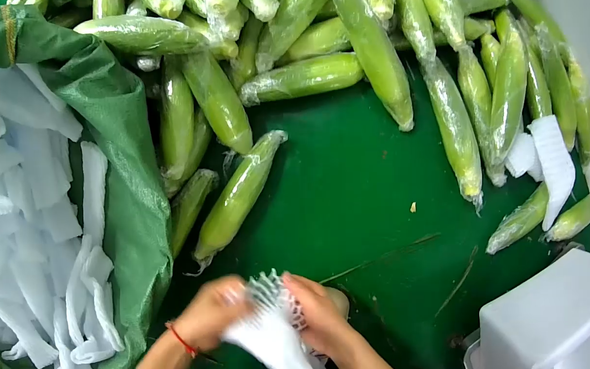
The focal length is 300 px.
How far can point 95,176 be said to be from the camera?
407 mm

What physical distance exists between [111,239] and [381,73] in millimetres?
518

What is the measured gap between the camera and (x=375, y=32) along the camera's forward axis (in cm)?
37.7

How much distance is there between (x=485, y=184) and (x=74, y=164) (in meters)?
0.759

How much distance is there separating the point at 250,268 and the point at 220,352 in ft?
0.603

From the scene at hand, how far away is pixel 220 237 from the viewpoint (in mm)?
468

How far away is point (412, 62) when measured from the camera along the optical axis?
1.567ft

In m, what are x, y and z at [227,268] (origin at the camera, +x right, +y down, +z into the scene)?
(-0.119, 0.150, 0.510)

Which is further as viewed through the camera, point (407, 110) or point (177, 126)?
point (407, 110)

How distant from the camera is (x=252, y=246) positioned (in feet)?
1.664

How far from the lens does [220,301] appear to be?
14.12 inches

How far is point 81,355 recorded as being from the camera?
1.035ft

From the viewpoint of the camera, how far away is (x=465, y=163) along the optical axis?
1.417ft

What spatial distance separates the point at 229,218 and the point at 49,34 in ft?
1.251

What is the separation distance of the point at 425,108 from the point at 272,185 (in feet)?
0.997

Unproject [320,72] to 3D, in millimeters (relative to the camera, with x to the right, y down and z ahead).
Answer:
(43, -170, 435)

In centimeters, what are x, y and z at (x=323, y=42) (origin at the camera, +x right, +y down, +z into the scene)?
(5.1, -22.2, 43.5)

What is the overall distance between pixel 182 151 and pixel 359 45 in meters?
0.302

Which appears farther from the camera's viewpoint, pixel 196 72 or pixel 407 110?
pixel 407 110

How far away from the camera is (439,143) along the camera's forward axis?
0.484 metres
